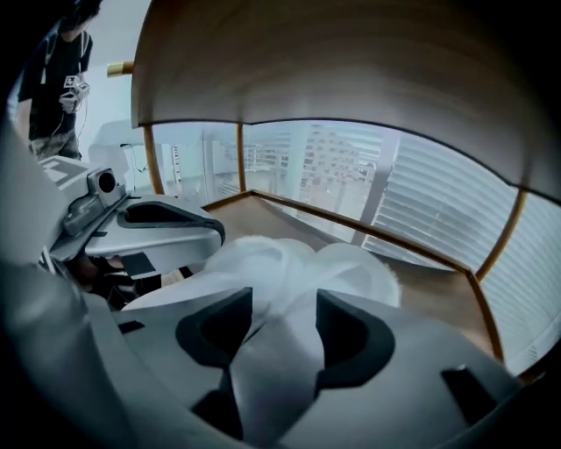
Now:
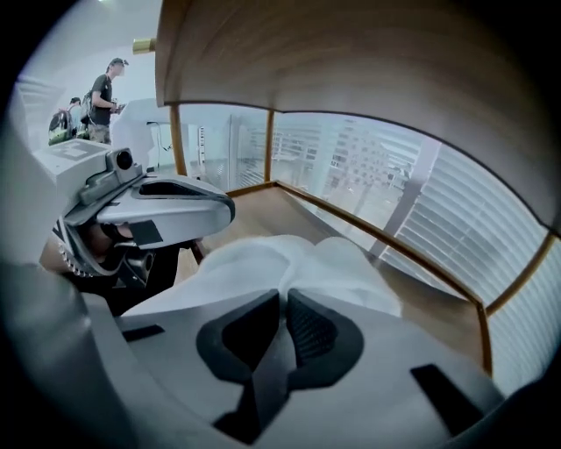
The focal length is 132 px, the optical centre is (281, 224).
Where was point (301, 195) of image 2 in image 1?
[280, 201]
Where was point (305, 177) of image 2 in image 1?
[282, 184]
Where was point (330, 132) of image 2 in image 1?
[298, 138]
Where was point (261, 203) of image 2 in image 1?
[241, 213]
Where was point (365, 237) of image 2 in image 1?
[346, 231]
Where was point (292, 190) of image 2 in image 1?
[270, 197]
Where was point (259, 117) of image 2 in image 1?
[230, 131]
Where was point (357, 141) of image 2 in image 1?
[323, 143]
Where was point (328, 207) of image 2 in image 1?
[308, 209]
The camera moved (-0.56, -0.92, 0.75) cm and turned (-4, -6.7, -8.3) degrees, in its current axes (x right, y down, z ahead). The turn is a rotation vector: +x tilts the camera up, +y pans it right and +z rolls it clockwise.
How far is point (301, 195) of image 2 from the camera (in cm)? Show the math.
Match in image 1: (280, 201)
Lens distortion: small
With the camera's turn undone = (280, 201) rotated by (4, 6.7, 8.3) degrees = (300, 192)
Disparity in y = 192 - 195 = -3 px, too small to triangulate
Depth ≈ 36.9 cm
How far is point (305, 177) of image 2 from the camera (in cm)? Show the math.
Match in image 1: (282, 184)
Lens distortion: small
With the camera's turn undone = (282, 184) rotated by (4, 6.7, 8.3) degrees = (304, 175)
Disparity in y = 175 - 177 = -2 px, too small to triangulate
Depth ≈ 47.1 cm
